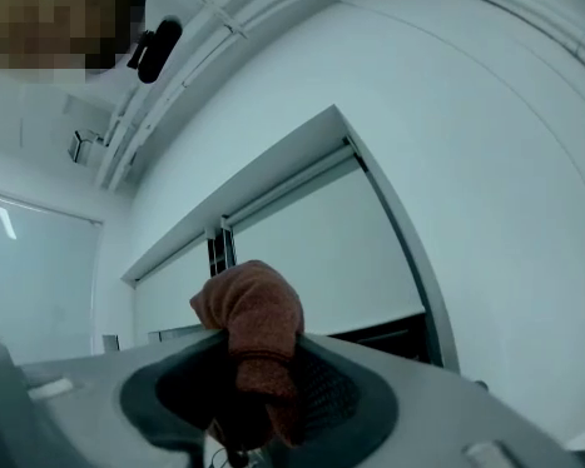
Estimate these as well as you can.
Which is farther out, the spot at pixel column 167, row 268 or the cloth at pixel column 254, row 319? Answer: My answer is the spot at pixel column 167, row 268.
